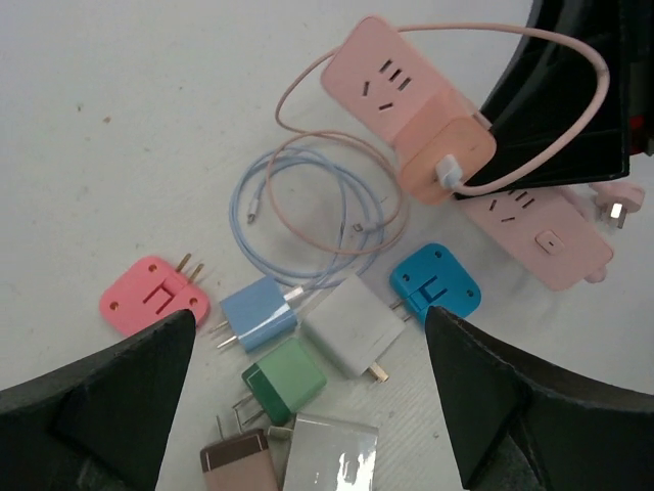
Prompt: whats closer to the camera the peach boxy charger plug at pixel 445,153 or the loose blue square adapter at pixel 434,281
Response: peach boxy charger plug

Prompt: how far away is the white block adapter at pixel 353,327 from the camera in this shot
Answer in mm. Number only.
Response: 279

Prompt: From this vantage point, how far off is pixel 249,115? Answer in mm. Number only.
Response: 371

Prompt: how far behind pixel 456,122, depth-wise, is pixel 368,161? Answer in mm. Number only.
Response: 208

Prompt: How far does pixel 476,227 lie from the point of view of this shot? Answer in mm. Number only.
Response: 362

Prompt: How far away does pixel 598,338 sit from the point where this was shot? Answer in mm. Number only.
Response: 339

Prompt: Estimate how far from the lens pixel 128,78 is. Answer in mm. Number only.
Response: 366

